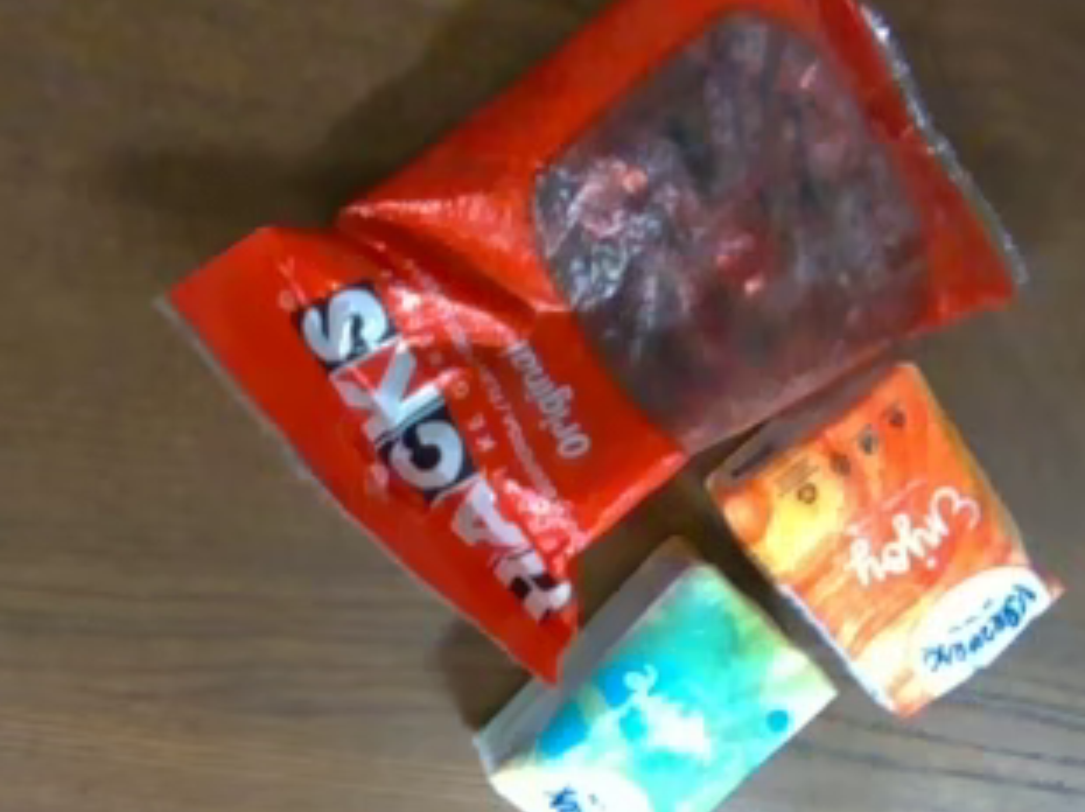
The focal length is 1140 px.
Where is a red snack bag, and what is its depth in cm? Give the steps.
Position in the image: (691, 222)
Edges: (341, 501), (887, 46)
Span in pixels = sqrt((887 - 341)^2 + (501 - 46)^2) = 711 px
Physical span ≈ 15.0 cm
Distance from the camera = focal length * physical span / span in pixels = 1140 * 15.0 / 711 = 24.1 cm
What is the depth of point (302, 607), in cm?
28.2
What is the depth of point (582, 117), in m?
0.230
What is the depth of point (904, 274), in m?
0.242
